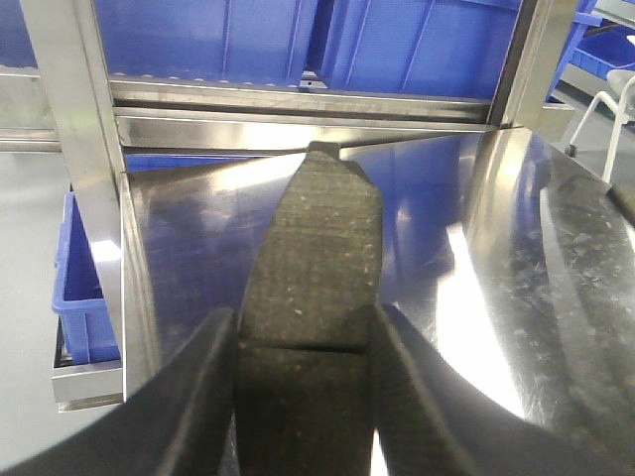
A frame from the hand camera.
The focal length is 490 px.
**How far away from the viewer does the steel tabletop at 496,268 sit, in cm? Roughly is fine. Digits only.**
50

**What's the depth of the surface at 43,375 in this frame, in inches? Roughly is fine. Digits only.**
40

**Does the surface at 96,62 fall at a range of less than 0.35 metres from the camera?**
nope

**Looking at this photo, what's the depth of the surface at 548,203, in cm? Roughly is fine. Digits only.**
61

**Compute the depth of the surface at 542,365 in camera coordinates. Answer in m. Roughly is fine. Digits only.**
0.41

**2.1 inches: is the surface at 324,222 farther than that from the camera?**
yep

